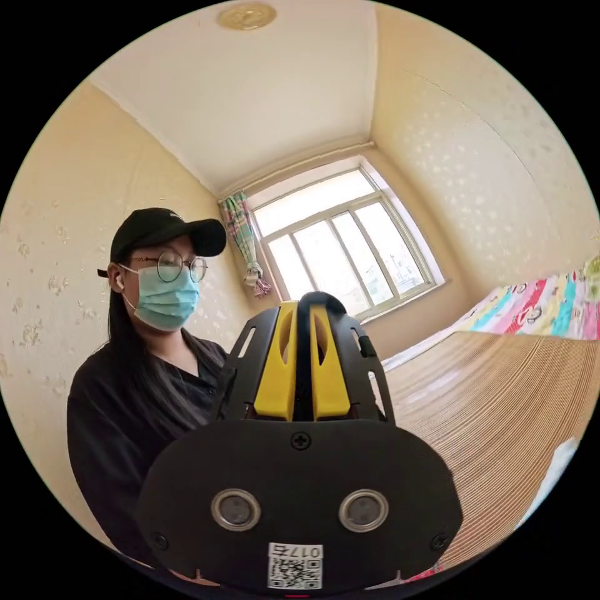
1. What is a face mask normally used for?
Covering the nose and mouth to limit germs or dust.
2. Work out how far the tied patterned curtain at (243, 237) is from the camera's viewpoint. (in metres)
1.81
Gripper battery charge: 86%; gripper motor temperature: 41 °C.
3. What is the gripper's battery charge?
The gripper's battery charge is 86%.
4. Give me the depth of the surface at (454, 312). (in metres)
1.47
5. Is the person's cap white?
No, it's black.
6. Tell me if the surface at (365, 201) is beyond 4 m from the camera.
No
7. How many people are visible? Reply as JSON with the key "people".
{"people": 1}
